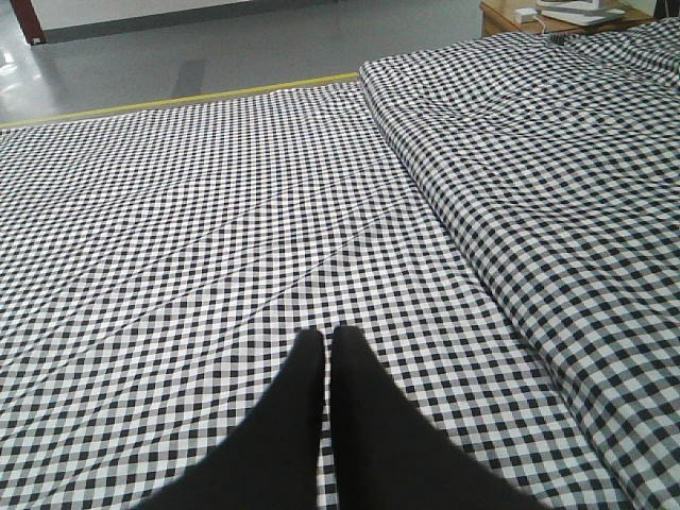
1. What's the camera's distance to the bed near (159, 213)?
98.1 centimetres
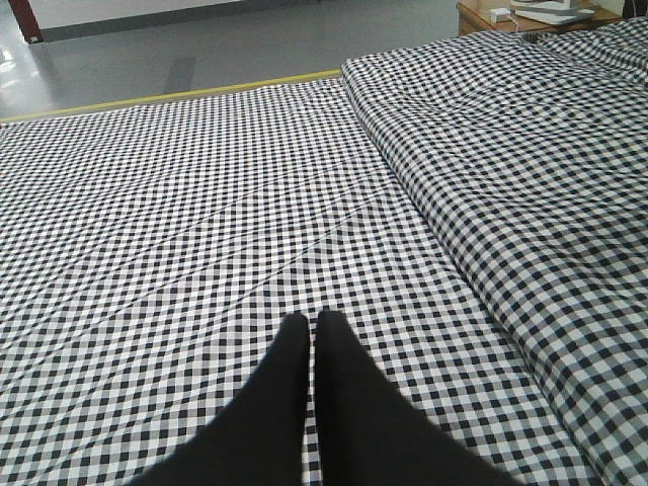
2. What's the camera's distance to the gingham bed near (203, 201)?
96.3 centimetres
